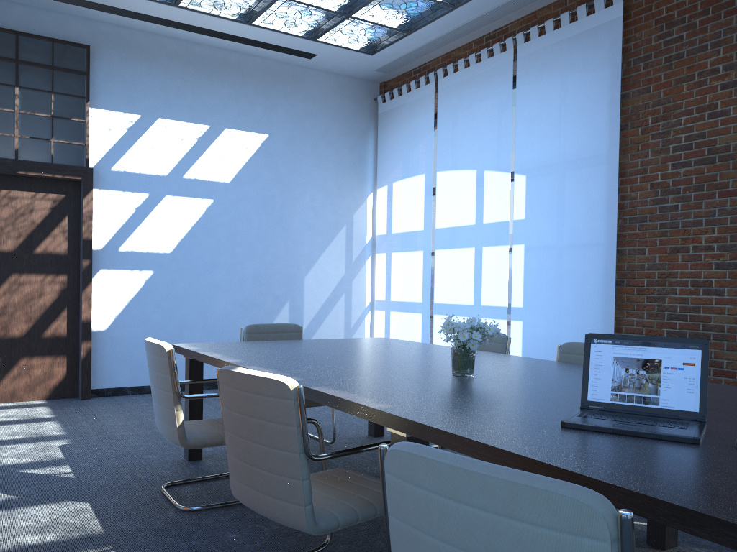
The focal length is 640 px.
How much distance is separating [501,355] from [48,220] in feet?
16.3

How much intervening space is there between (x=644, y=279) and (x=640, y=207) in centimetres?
60

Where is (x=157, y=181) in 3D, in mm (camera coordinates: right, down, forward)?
(-2348, -1339, 7113)

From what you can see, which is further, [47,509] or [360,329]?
[360,329]

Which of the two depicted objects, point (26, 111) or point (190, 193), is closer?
point (26, 111)

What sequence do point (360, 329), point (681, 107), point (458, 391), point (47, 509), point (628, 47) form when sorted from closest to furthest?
point (458, 391), point (47, 509), point (681, 107), point (628, 47), point (360, 329)

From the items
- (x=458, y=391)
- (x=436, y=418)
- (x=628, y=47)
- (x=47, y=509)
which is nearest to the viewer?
(x=436, y=418)

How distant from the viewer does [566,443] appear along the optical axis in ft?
5.86

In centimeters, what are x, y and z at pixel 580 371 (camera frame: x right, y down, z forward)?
(113, 37, 341)

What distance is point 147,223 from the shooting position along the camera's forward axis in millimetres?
7071

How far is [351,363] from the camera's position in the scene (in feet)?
11.7

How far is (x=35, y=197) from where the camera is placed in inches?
257

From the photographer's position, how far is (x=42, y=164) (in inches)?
253

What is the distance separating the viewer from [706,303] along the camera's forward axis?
4.79 m

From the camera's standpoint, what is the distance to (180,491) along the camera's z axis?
3.80 meters

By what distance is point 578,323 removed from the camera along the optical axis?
225 inches

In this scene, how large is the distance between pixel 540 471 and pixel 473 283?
537 centimetres

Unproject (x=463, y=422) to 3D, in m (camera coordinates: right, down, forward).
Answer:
(0.31, 0.39, 2.05)

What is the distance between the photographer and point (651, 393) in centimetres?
212

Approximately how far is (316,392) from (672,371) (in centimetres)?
133

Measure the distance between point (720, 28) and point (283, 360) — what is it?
4025mm

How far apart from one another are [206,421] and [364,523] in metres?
1.19

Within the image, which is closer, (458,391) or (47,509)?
(458,391)
